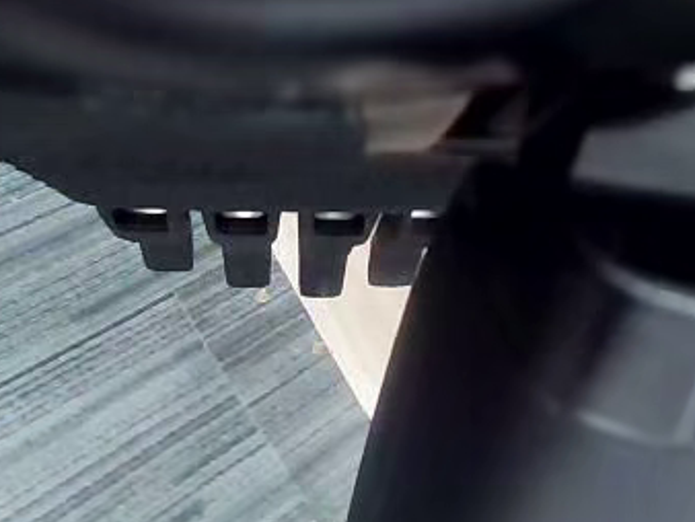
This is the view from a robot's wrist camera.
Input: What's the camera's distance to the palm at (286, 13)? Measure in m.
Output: 0.044
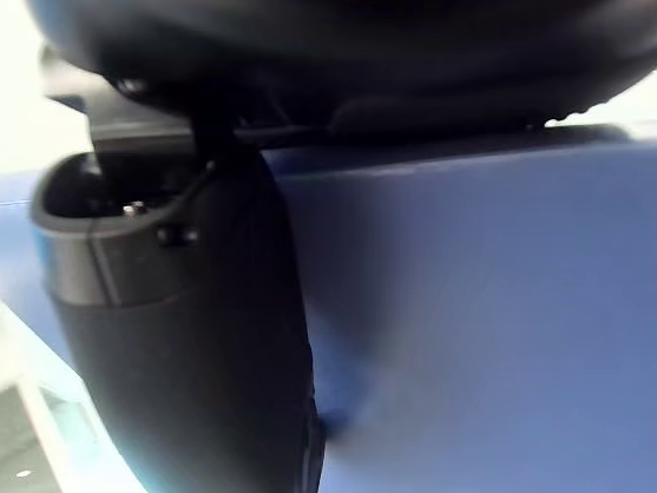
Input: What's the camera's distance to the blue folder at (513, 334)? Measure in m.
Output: 0.074
